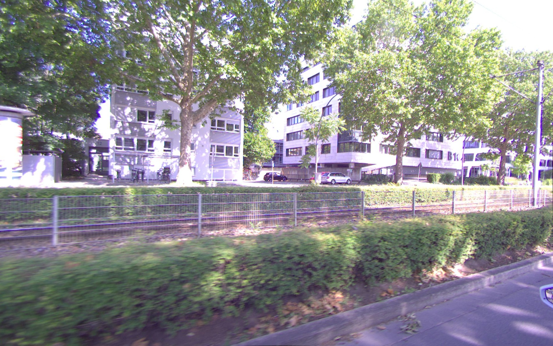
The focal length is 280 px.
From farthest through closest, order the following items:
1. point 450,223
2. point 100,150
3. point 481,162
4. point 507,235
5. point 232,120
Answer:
1. point 481,162
2. point 100,150
3. point 232,120
4. point 507,235
5. point 450,223

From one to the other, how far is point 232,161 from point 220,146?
4.52 metres

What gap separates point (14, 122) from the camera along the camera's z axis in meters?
16.0

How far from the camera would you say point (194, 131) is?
105ft

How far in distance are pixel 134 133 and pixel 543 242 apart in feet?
102

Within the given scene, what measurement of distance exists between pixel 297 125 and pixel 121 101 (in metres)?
36.7

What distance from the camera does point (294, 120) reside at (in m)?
65.6

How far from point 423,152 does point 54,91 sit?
55.1m

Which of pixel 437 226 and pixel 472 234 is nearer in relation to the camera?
pixel 437 226

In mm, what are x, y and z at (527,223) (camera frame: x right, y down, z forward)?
(4853, 907, 5536)

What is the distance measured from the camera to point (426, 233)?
12.7ft

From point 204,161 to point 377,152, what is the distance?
29.7 metres

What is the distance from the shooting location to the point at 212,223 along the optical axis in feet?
24.4

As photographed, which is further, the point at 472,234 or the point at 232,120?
the point at 232,120

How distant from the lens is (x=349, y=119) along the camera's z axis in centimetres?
3571

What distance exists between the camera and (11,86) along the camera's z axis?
58.5 feet

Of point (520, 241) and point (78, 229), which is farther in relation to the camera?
point (78, 229)

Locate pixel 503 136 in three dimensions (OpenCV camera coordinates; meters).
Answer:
(35.68, -5.92, 44.95)

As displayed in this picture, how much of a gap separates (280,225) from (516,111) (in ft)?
149

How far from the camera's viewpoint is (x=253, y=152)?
47191mm

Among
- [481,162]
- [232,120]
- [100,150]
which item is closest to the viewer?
[232,120]

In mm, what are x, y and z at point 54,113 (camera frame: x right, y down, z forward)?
(-16127, -4259, 20379)

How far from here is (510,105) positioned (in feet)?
125
